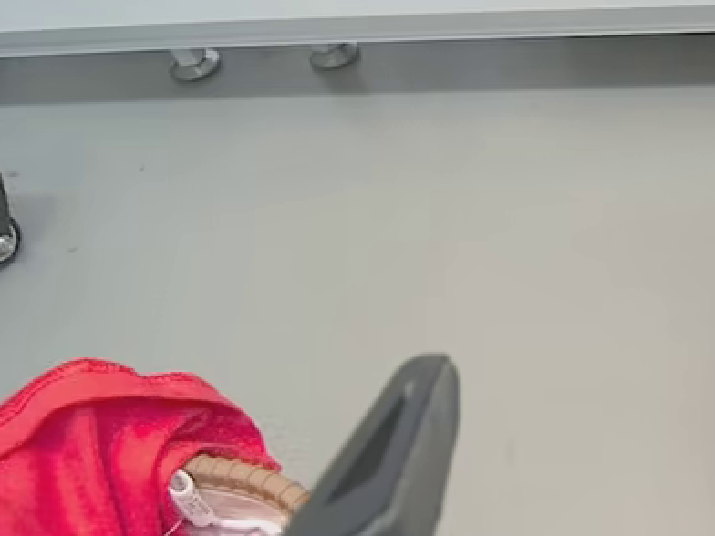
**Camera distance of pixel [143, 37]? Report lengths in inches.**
I'd say 26.9 in.

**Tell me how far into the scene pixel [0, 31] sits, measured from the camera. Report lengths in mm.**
Approximately 712 mm.

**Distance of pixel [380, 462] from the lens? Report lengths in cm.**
That's 9.4 cm.

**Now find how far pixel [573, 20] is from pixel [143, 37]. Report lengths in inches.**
Approximately 11.8 in.

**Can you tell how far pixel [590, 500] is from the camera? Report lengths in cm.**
Maybe 44.5 cm.

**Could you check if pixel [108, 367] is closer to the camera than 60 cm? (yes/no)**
yes

